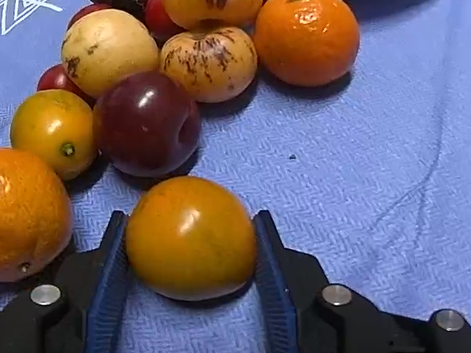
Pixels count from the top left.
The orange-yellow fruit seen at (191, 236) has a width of 38 mm.
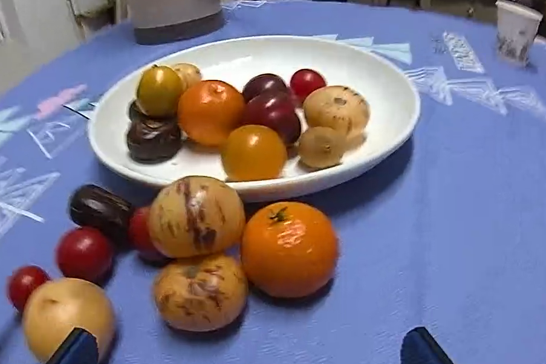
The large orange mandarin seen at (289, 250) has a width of 44 mm.
